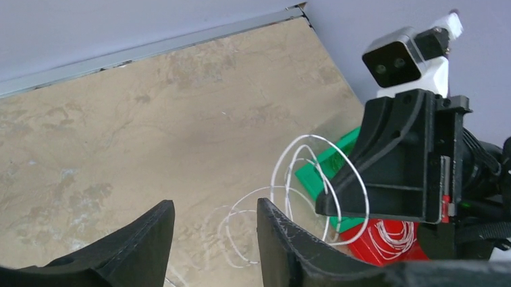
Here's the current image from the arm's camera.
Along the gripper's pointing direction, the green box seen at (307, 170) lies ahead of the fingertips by 22 centimetres.
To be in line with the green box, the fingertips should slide 13 centimetres right.
